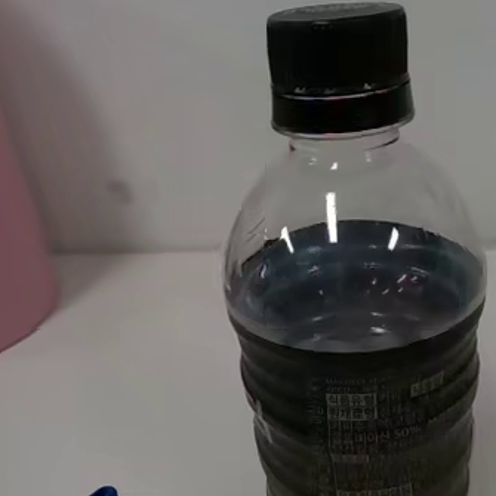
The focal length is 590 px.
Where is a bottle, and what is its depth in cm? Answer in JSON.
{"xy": [356, 296], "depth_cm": 13.0}
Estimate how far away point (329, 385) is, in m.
0.14
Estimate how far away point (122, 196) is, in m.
0.43
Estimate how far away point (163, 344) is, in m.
0.35
